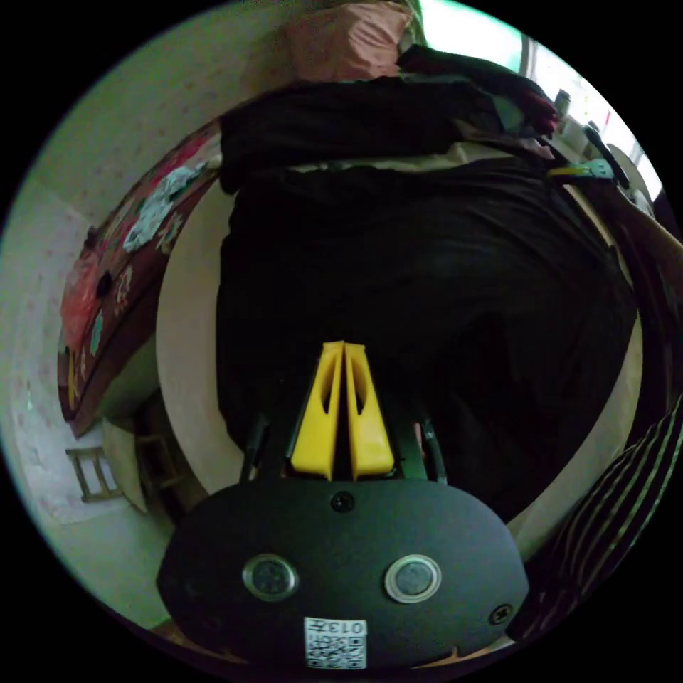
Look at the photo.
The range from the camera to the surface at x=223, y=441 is 21.3 cm.
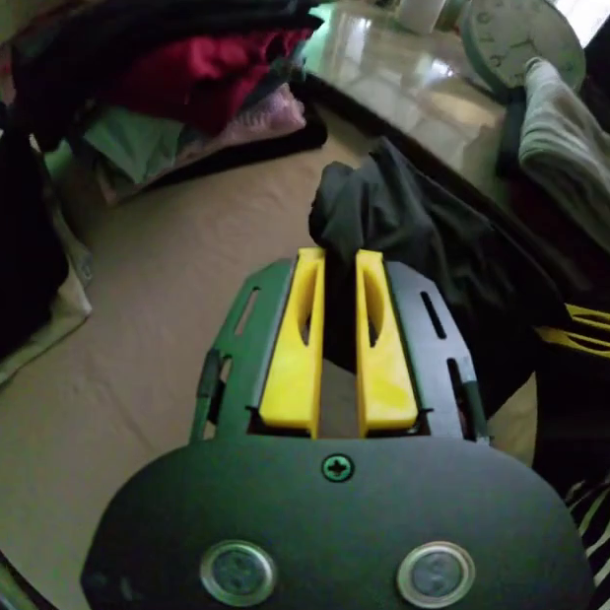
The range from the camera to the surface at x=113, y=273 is 31.7 cm.
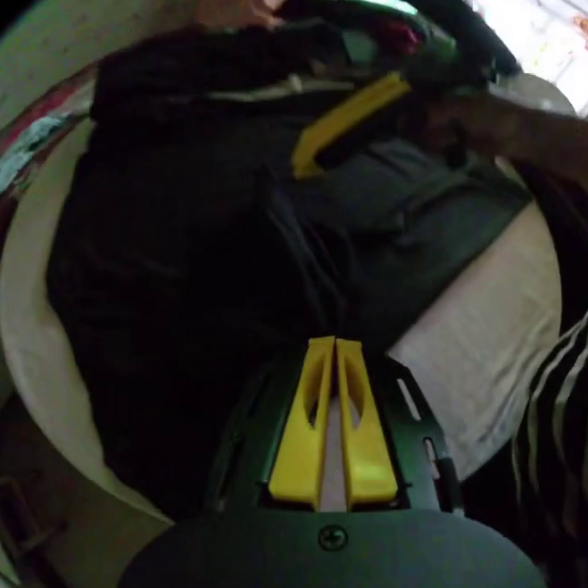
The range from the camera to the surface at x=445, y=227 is 31.7 cm.
